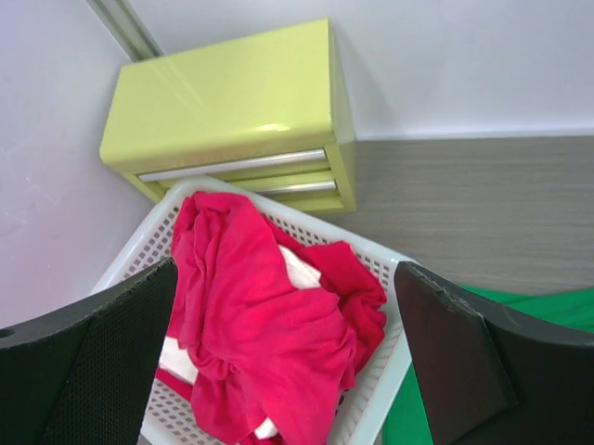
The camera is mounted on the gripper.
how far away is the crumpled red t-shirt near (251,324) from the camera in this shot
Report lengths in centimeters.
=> It's 35.5 centimeters away.
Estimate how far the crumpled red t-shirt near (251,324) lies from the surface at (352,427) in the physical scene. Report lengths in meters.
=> It's about 0.127 meters.
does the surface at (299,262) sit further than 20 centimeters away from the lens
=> yes
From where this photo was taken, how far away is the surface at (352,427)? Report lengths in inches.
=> 12.2 inches.
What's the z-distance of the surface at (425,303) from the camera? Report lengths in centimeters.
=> The surface at (425,303) sits about 11.9 centimeters away.
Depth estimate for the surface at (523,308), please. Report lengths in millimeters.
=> 389 millimeters, roughly.
